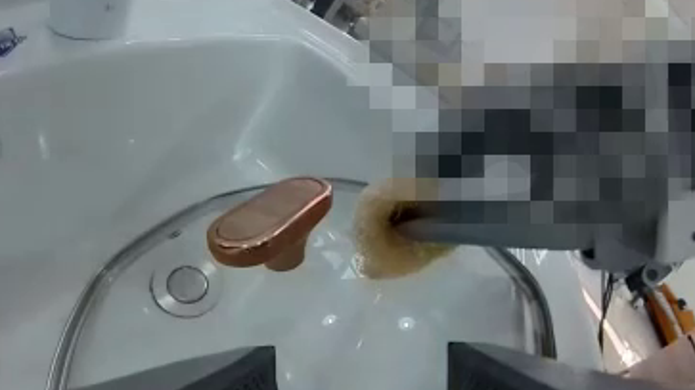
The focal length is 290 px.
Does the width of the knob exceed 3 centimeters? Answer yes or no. yes
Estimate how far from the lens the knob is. 12.6 centimeters
